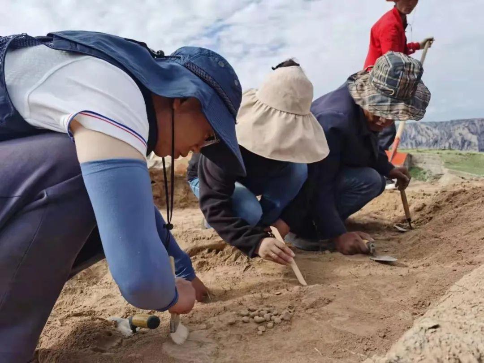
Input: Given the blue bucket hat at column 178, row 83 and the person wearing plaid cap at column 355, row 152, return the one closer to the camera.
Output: the blue bucket hat
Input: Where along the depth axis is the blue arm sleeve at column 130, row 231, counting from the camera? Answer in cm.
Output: 132.3 cm
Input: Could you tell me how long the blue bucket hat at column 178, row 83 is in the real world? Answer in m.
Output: 0.448 m
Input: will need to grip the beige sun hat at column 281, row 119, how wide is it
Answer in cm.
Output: 28.9 cm
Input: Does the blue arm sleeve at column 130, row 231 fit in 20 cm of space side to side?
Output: yep
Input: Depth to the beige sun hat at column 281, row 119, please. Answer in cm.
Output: 211.5 cm
